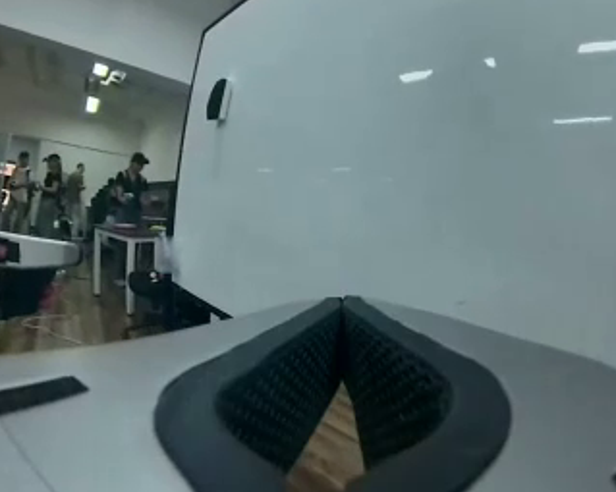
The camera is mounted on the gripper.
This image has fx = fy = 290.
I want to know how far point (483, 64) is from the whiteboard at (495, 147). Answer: Taking depth into account, point (483, 64) and the whiteboard at (495, 147) are 12 cm apart.
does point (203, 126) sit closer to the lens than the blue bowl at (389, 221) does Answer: This photo doesn't show any blue bowl.
